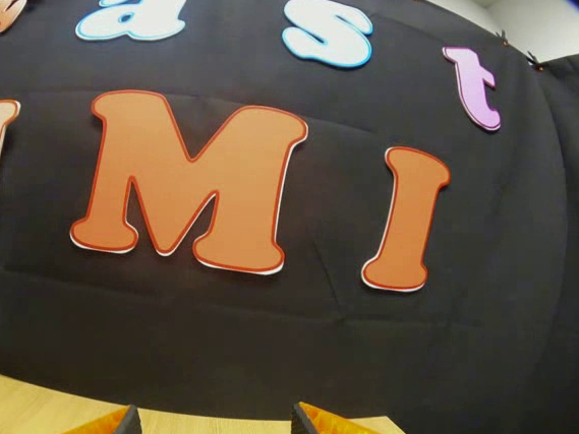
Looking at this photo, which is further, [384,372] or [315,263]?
[384,372]

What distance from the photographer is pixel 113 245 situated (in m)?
0.467

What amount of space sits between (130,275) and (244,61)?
480 mm

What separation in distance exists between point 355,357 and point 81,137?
68.6 centimetres

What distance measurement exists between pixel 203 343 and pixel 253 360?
104 mm

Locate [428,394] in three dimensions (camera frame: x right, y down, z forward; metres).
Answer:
(0.379, 0.464, 0.648)

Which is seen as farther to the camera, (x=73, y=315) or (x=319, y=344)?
(x=319, y=344)

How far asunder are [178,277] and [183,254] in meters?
0.046

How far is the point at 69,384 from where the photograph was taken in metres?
0.468

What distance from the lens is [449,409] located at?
0.667 m

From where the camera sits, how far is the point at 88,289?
0.462 m

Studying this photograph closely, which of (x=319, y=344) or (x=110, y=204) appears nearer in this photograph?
(x=110, y=204)

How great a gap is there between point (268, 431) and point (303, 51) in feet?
2.852

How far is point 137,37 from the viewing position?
0.501m

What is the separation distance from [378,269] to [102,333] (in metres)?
0.518

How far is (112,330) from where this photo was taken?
478 mm

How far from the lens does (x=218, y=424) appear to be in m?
0.531

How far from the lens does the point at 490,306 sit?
67.1 cm

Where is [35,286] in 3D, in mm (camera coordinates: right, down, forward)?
(-444, 125, 436)

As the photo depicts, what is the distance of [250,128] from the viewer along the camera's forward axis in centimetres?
52.3

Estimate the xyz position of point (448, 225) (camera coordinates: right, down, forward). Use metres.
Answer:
(0.334, 0.005, 0.627)
